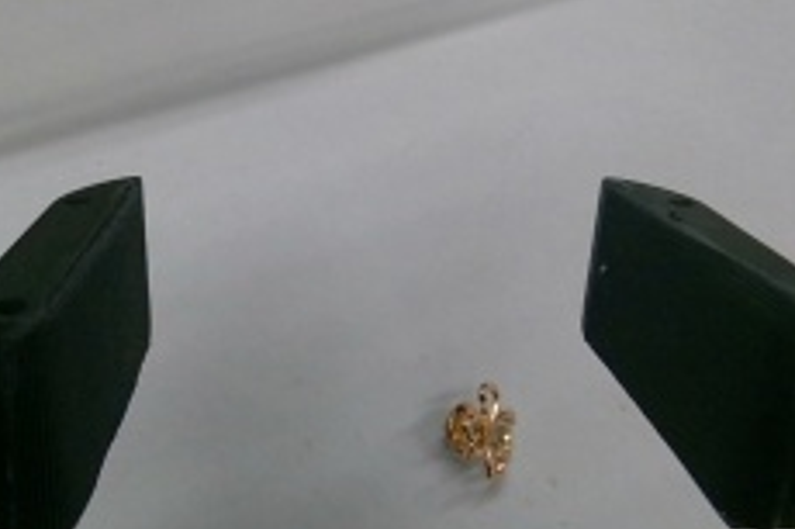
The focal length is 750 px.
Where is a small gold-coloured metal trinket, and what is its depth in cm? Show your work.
Location: (475, 423)
Opposite edges: (460, 403), (509, 452)
Size in pixels = sqrt((509 - 460)^2 + (452 - 403)^2) = 69 px
Real size: about 1.4 cm
Distance from the camera = focal length * real size / size in pixels = 750 * 1.4 / 69 = 15.2 cm
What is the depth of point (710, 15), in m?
0.223
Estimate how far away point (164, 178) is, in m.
0.185
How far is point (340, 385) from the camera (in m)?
0.161
